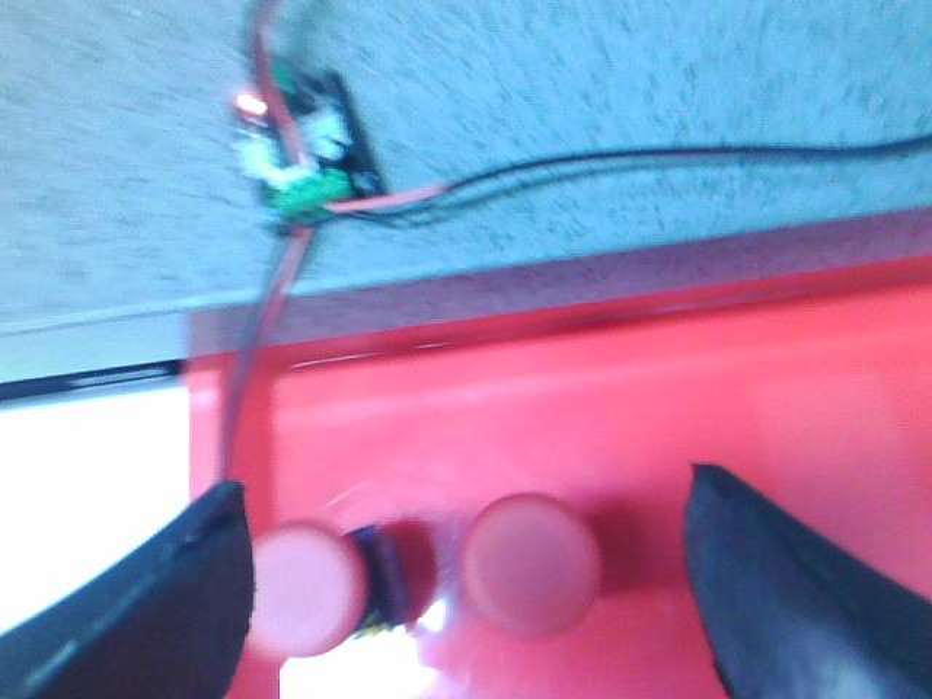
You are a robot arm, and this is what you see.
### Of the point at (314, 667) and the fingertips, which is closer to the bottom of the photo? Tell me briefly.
The point at (314, 667) is closer to the bottom edge than the fingertips.

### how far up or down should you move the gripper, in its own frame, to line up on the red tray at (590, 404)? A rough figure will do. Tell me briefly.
It's 6 centimetres down.

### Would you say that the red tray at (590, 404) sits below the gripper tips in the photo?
No.

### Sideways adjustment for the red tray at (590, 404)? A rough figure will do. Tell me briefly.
I'd say 5 centimetres to the right.

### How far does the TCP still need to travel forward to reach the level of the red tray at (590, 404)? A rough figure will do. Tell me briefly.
The red tray at (590, 404) is 16 centimetres ahead.

